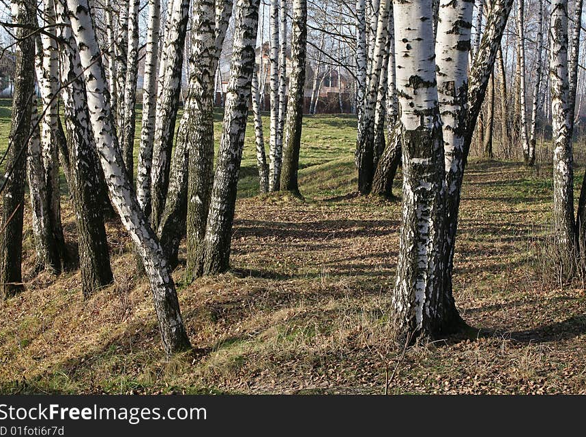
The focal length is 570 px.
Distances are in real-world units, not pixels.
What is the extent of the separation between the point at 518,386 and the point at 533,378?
19 cm

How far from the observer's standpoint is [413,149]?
4787 millimetres

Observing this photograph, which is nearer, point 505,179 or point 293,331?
point 293,331

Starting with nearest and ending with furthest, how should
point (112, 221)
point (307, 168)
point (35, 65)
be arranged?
point (35, 65)
point (112, 221)
point (307, 168)

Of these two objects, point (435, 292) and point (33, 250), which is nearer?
point (435, 292)

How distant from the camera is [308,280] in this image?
25.0 feet

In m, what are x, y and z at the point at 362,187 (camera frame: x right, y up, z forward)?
(1.60, 0.71, 13.06)

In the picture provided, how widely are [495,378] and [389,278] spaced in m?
3.10

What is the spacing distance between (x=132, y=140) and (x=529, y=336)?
9.81 meters

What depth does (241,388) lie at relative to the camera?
4904 mm

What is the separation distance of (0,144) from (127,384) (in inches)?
927

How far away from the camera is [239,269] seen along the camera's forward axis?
7.73 metres

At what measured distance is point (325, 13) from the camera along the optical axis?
18.9 meters

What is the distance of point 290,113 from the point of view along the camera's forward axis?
42.6 feet

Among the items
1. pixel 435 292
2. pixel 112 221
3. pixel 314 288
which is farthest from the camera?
pixel 112 221

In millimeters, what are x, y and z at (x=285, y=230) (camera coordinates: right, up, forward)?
(-140, -216, 10538)

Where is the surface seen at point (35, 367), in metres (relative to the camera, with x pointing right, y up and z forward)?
(-2.96, -1.71, 6.48)

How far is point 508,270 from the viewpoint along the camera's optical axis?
755 centimetres

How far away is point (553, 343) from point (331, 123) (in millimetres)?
35868

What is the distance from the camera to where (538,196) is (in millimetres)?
12694

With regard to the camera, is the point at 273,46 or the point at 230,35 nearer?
the point at 273,46

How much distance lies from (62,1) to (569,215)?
20.4 feet

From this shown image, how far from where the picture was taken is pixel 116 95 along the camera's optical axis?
16.0 metres
